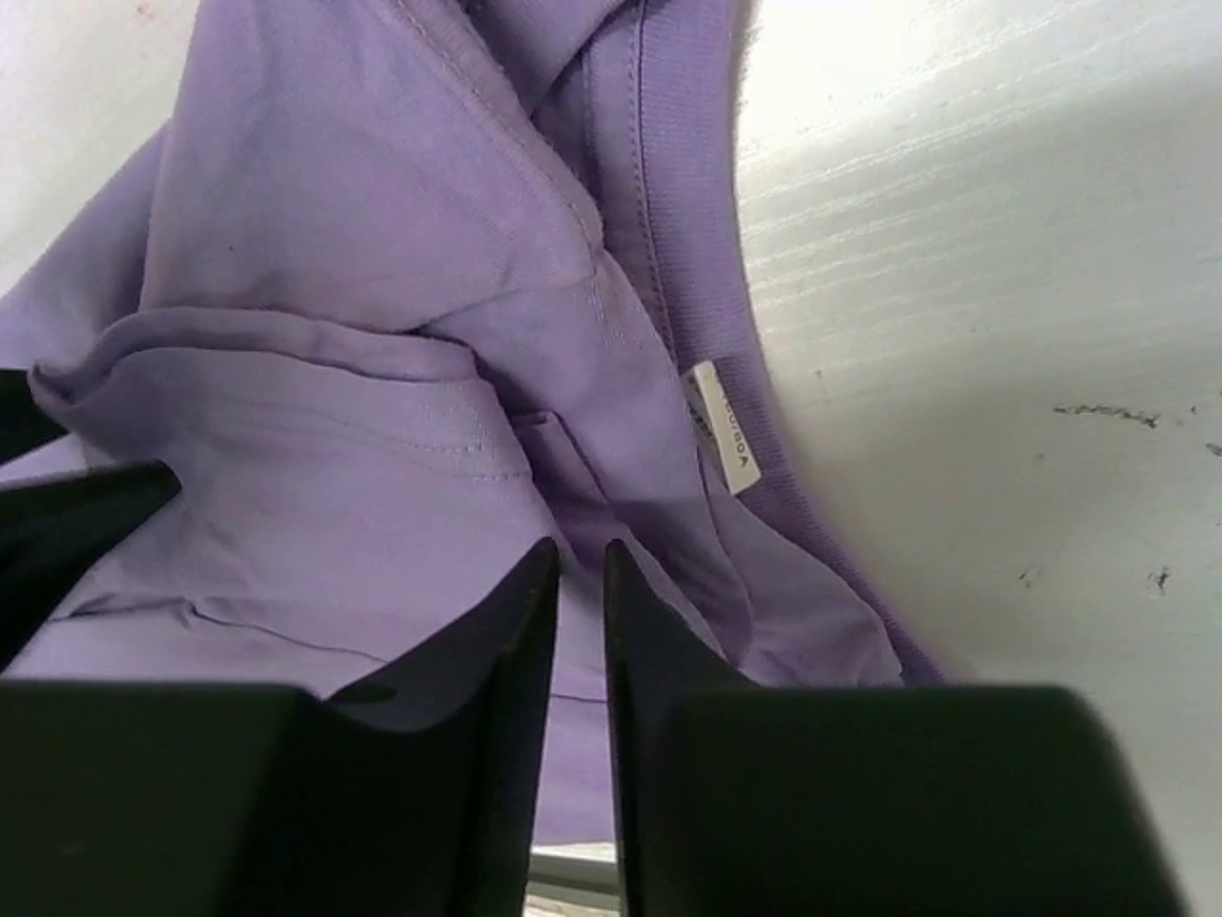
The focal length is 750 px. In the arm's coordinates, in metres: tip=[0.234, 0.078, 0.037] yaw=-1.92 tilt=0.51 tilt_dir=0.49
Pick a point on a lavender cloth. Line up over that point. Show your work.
Lavender cloth: pixel (396, 295)
Where the gripper would land: (604, 520)
Gap right in the image ≈ -0.042 m
Gap up in the image ≈ 0.045 m
Image right, in the arm's axes = (cos(yaw), sin(yaw)) = (cos(-1.92), sin(-1.92)) = (-0.342, -0.940)
Image up, in the arm's axes = (-sin(yaw), cos(yaw)) = (0.940, -0.342)
Move = gap right × image right + gap up × image up = -0.042 × (-0.342, -0.940) + 0.045 × (0.940, -0.342) = (0.057, 0.024) m
Goal = tip + move = (0.234, 0.078) + (0.057, 0.024) = (0.291, 0.102) m
Length of the move = √(0.057² + 0.024²) = 0.062 m
Already lined up (within 0.02 m)? 0.062 ≥ 0.02, so no
